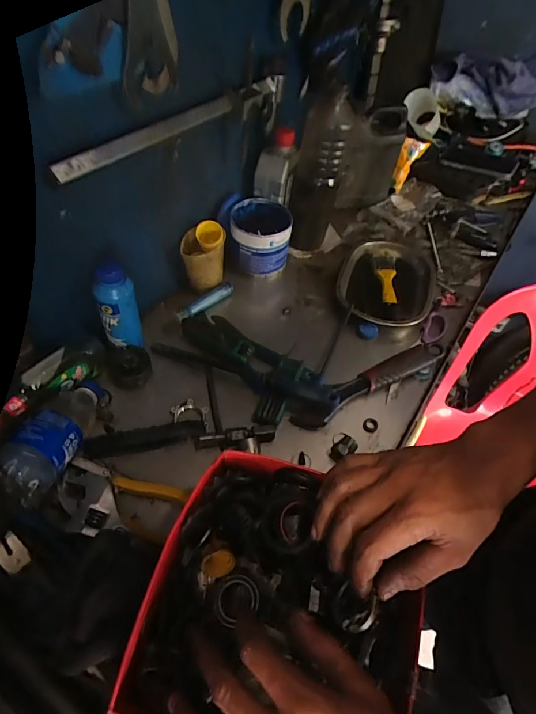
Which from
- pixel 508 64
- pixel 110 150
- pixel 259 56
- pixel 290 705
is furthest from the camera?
pixel 508 64

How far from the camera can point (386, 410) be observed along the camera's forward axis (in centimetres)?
55.3

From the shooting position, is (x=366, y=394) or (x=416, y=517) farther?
(x=366, y=394)

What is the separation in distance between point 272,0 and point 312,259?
0.362 metres

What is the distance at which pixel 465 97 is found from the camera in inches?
39.21

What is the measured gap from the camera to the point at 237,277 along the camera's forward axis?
681 millimetres

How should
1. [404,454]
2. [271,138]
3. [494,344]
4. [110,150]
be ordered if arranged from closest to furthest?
[404,454] < [110,150] < [271,138] < [494,344]

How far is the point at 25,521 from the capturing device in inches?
15.70

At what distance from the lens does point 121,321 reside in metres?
0.519

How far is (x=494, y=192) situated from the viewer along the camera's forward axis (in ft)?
3.054

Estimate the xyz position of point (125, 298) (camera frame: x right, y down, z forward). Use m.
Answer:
(-0.174, -0.071, 0.487)

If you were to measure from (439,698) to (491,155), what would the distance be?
0.991 metres

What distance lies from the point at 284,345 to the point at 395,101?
105.4 centimetres

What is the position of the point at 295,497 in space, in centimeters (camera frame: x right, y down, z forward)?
(2.6, 12.8, 36.4)

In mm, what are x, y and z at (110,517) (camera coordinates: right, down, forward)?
(-165, 168, 419)

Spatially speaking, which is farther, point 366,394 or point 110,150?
point 366,394

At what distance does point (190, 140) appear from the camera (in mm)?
512

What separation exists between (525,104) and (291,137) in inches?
27.86

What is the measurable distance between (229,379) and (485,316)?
64.7 centimetres

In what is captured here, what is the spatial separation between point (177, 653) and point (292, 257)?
608mm

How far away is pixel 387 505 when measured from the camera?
29.2 cm

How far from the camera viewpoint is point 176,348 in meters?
0.578

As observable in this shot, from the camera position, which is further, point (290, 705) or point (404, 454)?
point (404, 454)
